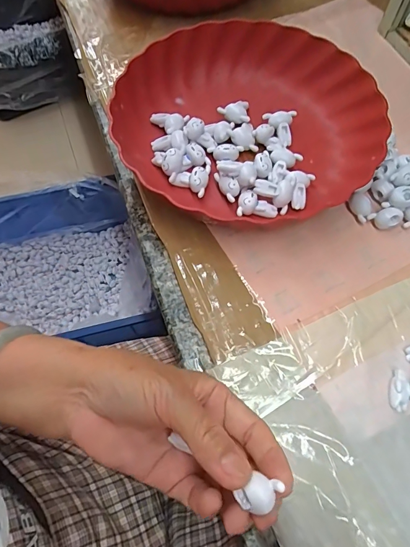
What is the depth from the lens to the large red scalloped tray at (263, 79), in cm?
35.4
